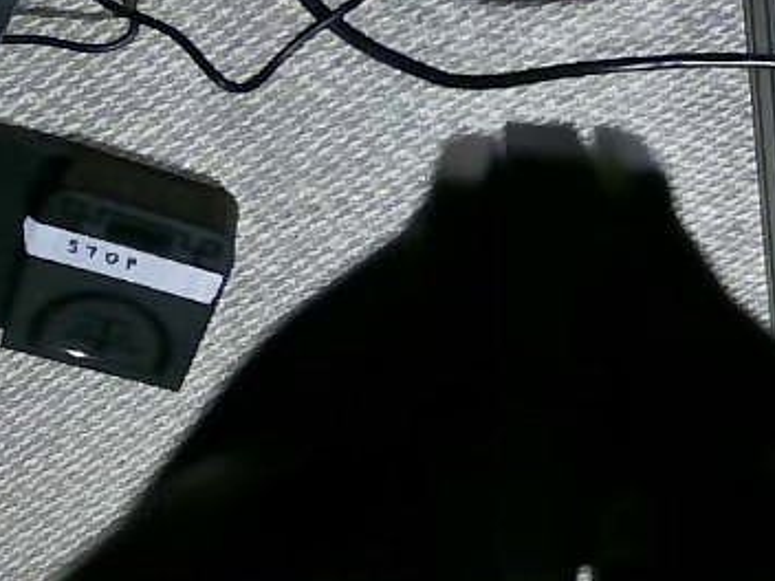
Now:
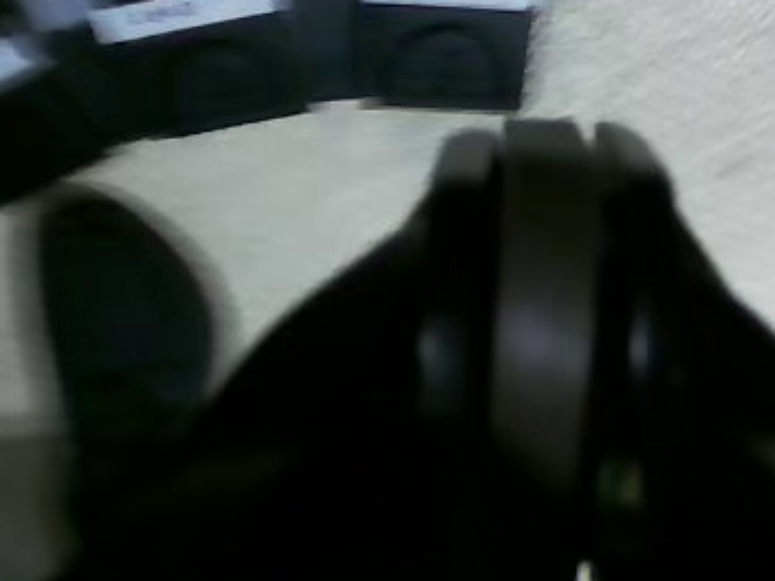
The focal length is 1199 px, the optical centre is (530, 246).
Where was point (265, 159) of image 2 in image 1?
out of view
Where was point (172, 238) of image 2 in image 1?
out of view
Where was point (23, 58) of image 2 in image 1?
out of view
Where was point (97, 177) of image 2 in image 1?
out of view
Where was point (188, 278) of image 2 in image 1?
out of view
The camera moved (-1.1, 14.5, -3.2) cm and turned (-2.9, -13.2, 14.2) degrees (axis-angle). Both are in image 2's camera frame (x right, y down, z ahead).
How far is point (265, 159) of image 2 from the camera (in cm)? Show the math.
Same point in image 1: out of view, so can't triangulate
Depth by eye ≈ 72.2 cm
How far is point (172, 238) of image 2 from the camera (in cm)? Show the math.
Same point in image 1: out of view, so can't triangulate
Depth by eye ≈ 75.2 cm
